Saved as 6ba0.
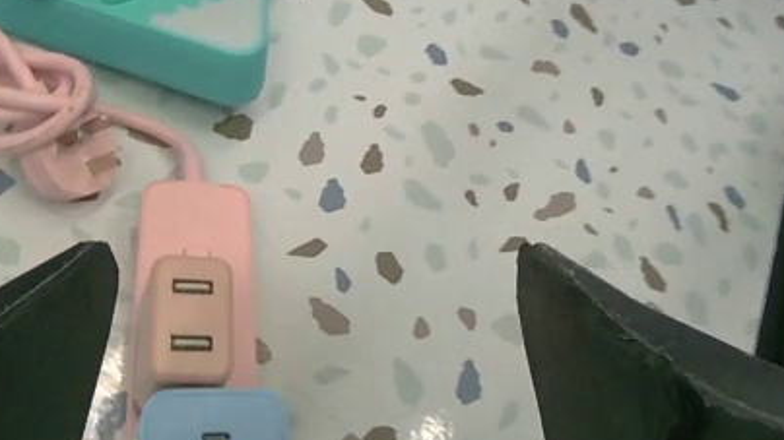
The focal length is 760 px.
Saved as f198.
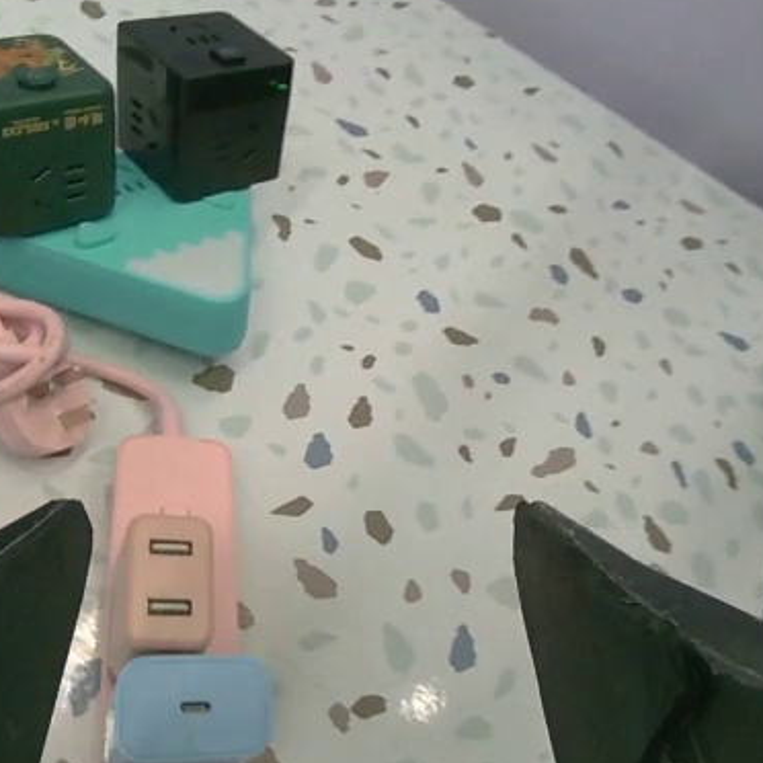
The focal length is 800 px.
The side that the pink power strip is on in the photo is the left.
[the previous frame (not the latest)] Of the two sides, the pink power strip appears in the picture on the left.
